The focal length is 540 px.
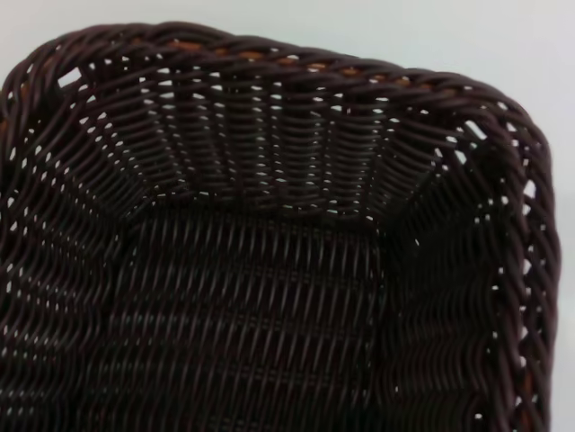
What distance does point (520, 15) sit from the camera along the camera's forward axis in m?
0.390

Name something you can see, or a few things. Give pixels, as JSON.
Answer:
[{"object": "basket", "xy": [269, 135]}]

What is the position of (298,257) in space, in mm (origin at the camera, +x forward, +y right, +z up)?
(310, 3, -23)

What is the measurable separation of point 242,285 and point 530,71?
0.803 feet

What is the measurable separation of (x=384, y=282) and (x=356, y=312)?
23 millimetres

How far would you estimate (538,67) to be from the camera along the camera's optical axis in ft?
1.231

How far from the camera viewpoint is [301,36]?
38.2 cm

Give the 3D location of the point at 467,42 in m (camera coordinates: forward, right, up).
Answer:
(0.381, 0.121, 0.121)

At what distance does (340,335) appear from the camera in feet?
0.969

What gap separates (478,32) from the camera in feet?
1.262

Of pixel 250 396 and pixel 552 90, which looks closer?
pixel 250 396

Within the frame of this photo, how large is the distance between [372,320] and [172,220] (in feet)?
0.418

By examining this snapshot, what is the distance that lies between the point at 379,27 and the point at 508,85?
0.097 meters

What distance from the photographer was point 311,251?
31.0 centimetres

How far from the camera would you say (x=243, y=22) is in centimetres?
38.5

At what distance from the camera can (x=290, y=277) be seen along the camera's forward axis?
0.307 metres
